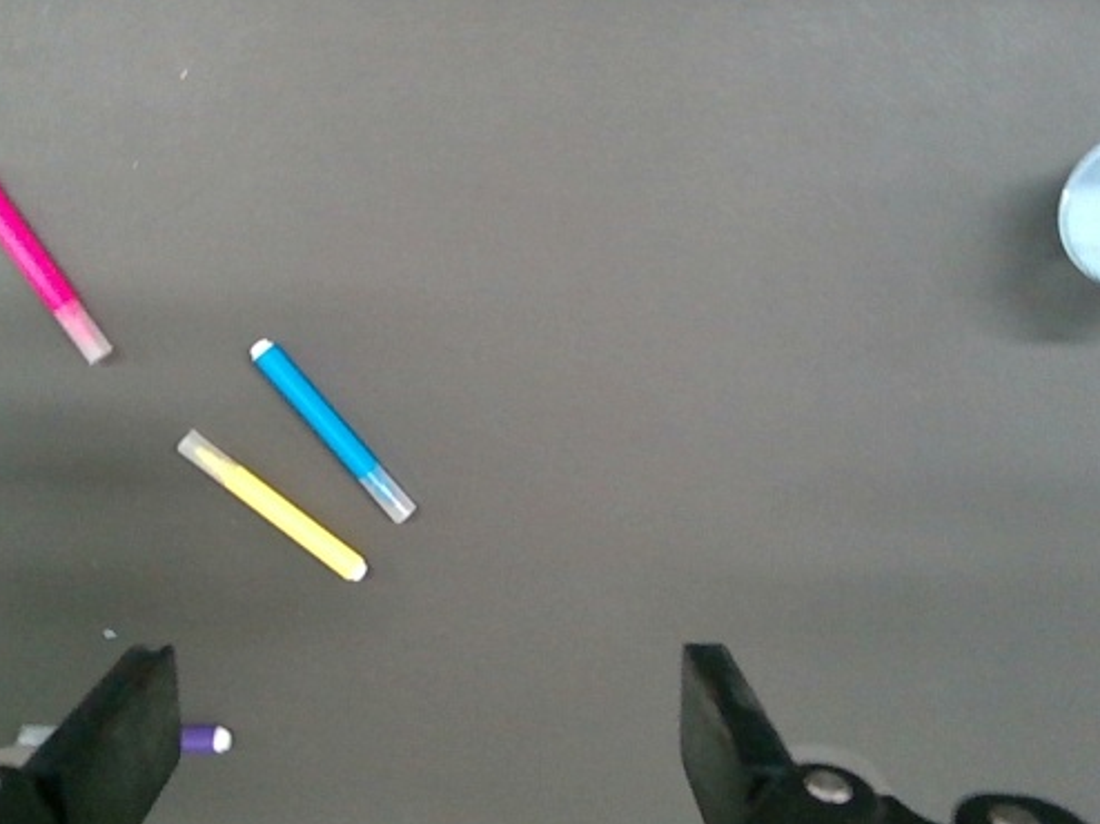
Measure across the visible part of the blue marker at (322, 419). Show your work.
Actual size ≈ 13.4 cm
Opposite edges: (256, 342), (406, 516)
Apparent size = √((406 − 256)² + (516 − 342)²) = 230 px
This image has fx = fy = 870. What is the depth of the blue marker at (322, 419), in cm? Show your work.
Depth = focal length × actual size ÷ apparent size = 870 × 13.4 ÷ 230 = 50.7 cm
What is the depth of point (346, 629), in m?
0.53
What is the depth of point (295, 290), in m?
0.50
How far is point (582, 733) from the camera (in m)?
0.54
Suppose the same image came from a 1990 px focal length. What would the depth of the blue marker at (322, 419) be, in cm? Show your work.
Depth = focal length × actual size ÷ apparent size = 1990 × 13.4 ÷ 230 = 115.9 cm
